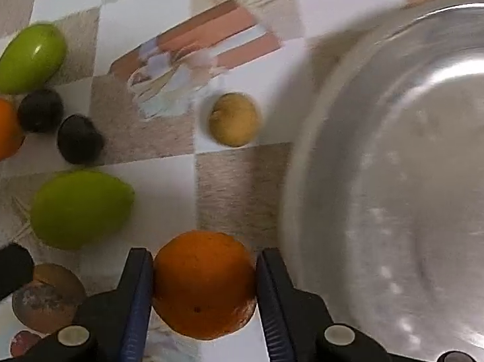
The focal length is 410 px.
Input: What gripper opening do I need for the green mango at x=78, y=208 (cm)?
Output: 4 centimetres
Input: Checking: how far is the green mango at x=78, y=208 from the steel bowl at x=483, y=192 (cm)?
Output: 20 centimetres
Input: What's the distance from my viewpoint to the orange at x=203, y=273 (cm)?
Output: 12 centimetres
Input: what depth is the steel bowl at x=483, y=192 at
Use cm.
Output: 16 centimetres
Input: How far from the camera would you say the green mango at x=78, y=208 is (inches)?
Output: 7 inches
